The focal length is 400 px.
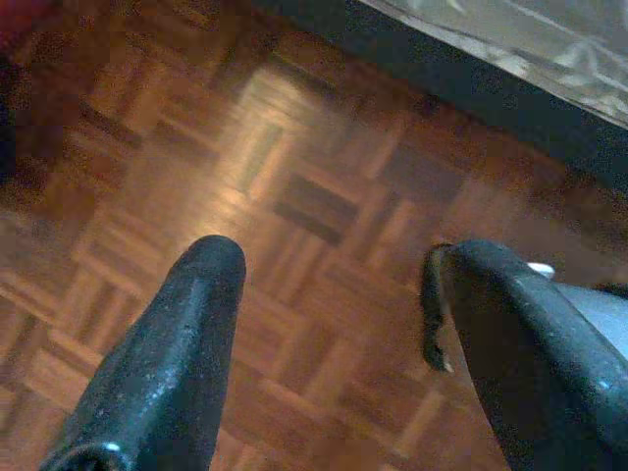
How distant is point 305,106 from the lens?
0.63m

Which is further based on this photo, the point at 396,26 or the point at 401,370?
the point at 401,370

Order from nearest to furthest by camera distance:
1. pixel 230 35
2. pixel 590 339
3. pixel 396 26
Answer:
pixel 590 339
pixel 396 26
pixel 230 35

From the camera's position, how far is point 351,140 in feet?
2.07

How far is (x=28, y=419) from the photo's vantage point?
0.71 meters

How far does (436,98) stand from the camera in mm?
615

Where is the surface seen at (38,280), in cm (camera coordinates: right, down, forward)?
(-48.3, 7.6, 69.4)

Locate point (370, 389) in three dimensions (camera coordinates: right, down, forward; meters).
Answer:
(0.098, 0.255, 0.658)

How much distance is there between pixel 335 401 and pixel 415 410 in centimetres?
13.6

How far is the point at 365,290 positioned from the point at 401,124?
0.28 meters

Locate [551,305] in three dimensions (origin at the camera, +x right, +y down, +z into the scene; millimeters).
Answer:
(42, 12, 67)

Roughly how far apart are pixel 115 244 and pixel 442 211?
1.803ft

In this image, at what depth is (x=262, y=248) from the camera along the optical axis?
0.65 metres

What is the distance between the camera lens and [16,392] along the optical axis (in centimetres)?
71.1

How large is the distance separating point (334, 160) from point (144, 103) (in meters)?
0.33

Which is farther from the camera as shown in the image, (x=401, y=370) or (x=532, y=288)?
(x=401, y=370)

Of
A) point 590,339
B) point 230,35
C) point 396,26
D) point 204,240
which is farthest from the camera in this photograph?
point 230,35

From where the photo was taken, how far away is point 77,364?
69.7cm

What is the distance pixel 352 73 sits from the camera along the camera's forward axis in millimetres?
622

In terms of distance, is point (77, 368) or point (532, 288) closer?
point (532, 288)

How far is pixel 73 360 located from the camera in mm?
697

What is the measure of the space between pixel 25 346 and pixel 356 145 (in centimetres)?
68.2

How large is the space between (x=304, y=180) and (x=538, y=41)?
1.196 ft
